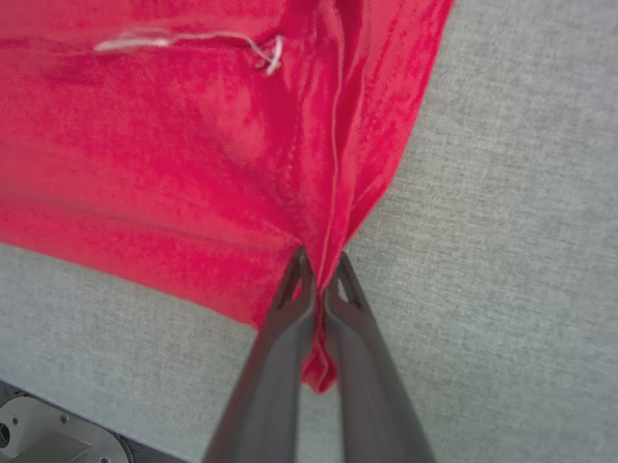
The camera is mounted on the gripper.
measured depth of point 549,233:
11 cm
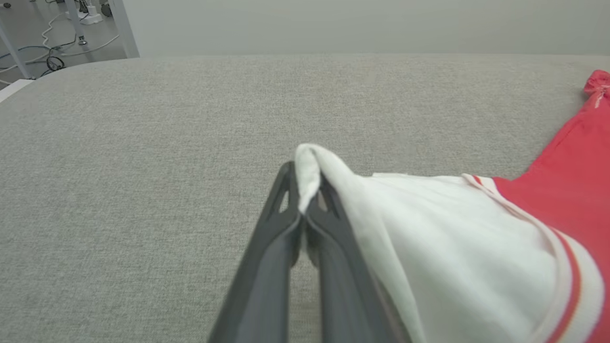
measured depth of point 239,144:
26 cm
